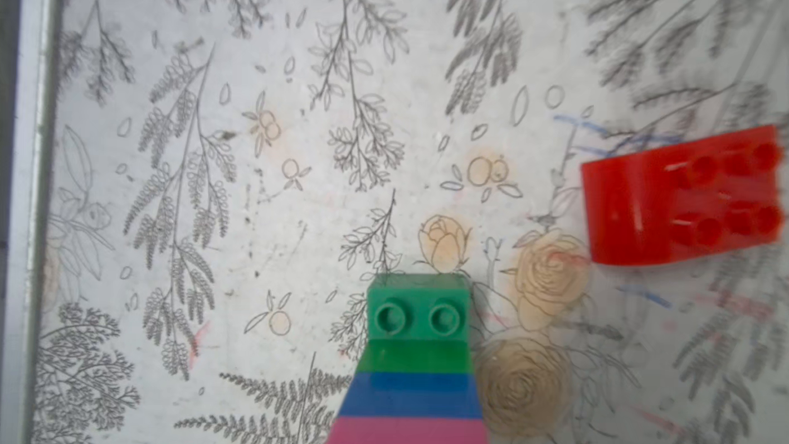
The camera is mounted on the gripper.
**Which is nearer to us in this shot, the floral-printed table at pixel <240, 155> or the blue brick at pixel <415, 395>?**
the blue brick

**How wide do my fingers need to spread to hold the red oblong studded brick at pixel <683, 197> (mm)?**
roughly 31 mm

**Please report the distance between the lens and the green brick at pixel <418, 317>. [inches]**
roughly 4.4 in

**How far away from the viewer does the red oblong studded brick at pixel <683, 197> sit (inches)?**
roughly 4.2 in

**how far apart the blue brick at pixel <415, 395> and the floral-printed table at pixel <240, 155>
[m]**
roughly 0.096 m

